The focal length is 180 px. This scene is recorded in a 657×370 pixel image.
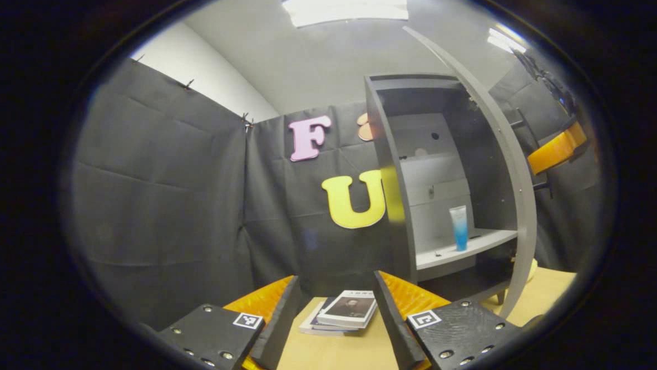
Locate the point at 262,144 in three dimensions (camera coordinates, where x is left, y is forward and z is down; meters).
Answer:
(0.466, 1.164, -0.323)

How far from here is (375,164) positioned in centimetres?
102.8

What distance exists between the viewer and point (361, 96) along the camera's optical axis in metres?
2.553

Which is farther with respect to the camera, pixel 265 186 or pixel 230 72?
pixel 230 72

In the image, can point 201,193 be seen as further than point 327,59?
No

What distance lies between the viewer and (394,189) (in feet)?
1.527

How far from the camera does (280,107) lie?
2.724 metres

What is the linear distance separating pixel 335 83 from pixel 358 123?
165.6cm

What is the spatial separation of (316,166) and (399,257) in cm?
76.7

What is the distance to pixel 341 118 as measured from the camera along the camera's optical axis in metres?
1.169

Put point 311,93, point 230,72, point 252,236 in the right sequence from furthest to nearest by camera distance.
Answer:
point 311,93
point 230,72
point 252,236

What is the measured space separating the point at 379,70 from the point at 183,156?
8.225 feet

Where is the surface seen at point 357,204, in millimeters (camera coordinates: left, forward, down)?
(-161, 974, 125)

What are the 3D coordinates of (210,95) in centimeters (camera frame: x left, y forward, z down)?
(116.2, 124.8, -99.8)

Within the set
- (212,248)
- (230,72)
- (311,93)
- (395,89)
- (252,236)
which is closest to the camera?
(395,89)

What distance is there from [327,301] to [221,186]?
90.0 cm

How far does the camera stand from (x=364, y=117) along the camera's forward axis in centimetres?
112.4

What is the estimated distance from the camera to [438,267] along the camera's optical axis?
0.603 meters

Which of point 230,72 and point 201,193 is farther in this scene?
point 230,72

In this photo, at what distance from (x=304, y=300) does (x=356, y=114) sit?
1453 millimetres

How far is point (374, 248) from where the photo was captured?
34.97 inches

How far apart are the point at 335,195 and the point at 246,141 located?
0.810 m

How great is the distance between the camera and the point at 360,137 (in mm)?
1098
